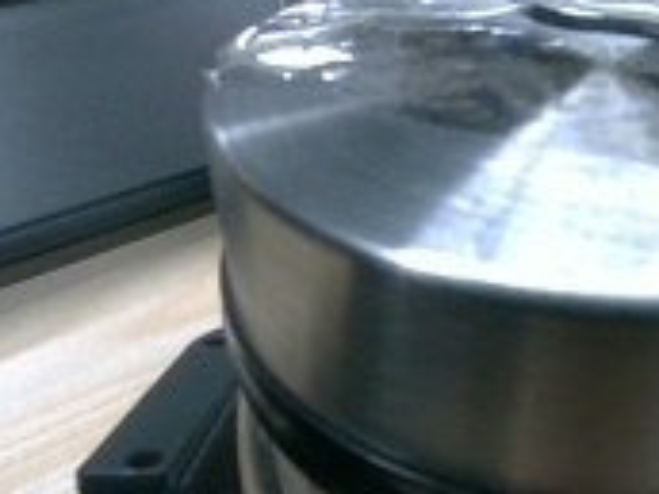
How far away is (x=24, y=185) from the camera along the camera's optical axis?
255 mm

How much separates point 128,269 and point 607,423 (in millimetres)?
196

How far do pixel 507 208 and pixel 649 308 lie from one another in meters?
0.01

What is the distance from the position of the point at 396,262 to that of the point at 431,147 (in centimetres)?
1.2

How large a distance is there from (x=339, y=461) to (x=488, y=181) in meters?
0.02

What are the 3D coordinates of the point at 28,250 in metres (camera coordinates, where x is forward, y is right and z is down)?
(0.228, -0.075, 0.002)

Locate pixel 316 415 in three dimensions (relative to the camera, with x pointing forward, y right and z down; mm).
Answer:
(55, -1, 11)

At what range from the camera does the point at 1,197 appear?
0.25 meters

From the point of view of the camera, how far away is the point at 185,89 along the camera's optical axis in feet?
1.01

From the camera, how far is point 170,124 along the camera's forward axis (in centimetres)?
28.4

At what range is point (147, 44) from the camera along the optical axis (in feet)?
1.13

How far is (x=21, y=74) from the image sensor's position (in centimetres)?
32.2

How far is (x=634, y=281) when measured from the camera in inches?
1.67

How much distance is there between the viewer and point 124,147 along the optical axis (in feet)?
0.89

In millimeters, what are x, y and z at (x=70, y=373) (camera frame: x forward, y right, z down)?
(195, -56, 29)

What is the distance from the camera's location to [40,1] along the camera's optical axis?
0.39 metres
